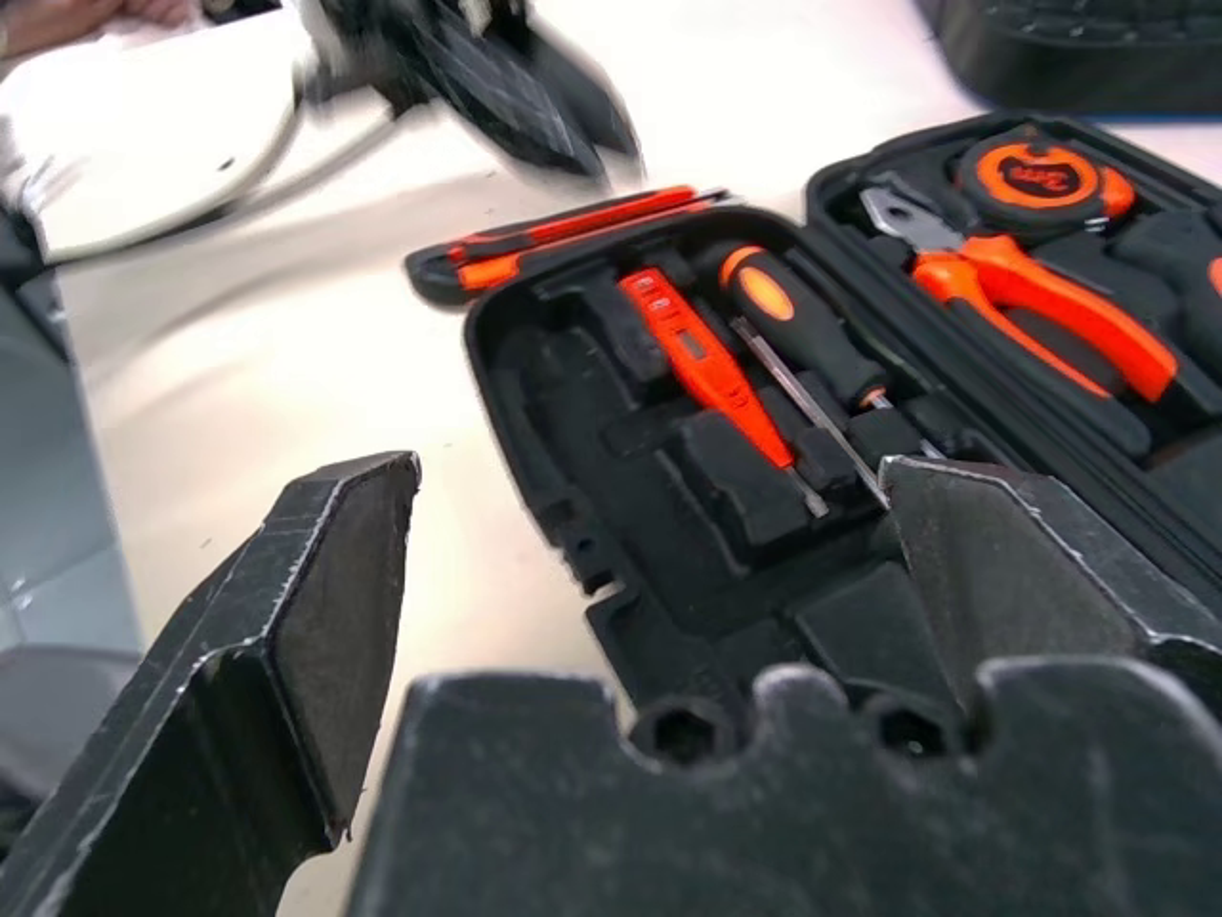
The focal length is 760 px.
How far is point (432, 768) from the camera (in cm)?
4.5
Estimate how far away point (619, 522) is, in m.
0.230
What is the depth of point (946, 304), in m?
0.264
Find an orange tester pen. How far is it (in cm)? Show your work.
Position in the image: (705, 360)
Endpoints: (707, 408), (748, 381)
Size in pixels = sqrt((748 - 707)^2 + (408 - 381)^2) = 49 px
Real size ≈ 1.7 cm
Depth = focal length * real size / size in pixels = 760 * 1.7 / 49 = 26.4 cm
